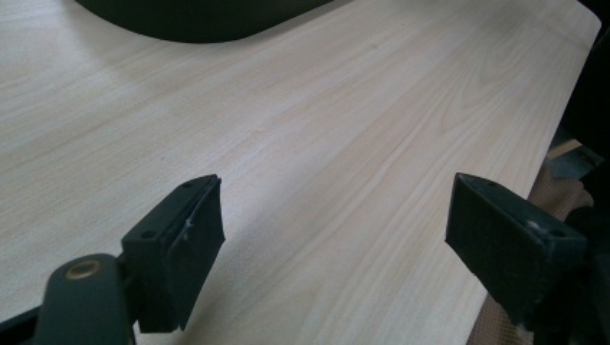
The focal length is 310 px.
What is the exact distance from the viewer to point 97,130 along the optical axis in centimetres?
14.2

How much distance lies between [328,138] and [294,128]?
0.82 inches

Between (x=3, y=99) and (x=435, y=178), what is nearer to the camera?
(x=3, y=99)

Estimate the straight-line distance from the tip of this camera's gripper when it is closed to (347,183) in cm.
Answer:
5.9

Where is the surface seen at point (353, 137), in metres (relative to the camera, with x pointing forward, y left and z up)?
(0.187, -0.029, 0.021)

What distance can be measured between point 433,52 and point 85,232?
26.6 cm

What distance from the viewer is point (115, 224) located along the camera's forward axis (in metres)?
0.13

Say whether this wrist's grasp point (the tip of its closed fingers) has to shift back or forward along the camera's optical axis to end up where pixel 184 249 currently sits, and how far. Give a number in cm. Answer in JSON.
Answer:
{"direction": "back", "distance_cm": 4.2}

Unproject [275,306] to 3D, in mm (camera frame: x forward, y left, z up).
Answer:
(131, 12, -56)

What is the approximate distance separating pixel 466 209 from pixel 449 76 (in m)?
0.20

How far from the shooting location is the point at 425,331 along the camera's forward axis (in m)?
0.14

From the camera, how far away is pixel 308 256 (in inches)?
5.70

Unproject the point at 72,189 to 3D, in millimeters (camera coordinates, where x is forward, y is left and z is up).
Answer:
(127, 96, -7)

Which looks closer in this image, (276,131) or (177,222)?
(177,222)

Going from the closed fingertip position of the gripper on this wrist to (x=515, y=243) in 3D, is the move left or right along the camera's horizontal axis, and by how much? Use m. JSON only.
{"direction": "right", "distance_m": 0.038}

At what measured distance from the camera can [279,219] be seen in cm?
14.9

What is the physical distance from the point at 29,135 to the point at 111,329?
128mm

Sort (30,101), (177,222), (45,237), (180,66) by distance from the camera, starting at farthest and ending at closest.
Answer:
(180,66) → (30,101) → (45,237) → (177,222)

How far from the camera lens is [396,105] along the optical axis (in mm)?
212

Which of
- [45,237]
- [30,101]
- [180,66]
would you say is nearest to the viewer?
[45,237]

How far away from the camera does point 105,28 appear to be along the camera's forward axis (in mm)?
169

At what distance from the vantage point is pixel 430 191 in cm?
18.6

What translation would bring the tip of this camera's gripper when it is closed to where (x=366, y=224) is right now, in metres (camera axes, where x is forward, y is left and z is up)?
(0.049, -0.022, -0.020)

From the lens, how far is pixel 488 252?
0.08 meters

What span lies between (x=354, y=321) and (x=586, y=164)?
65.28 inches

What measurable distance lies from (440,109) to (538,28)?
24.1 cm
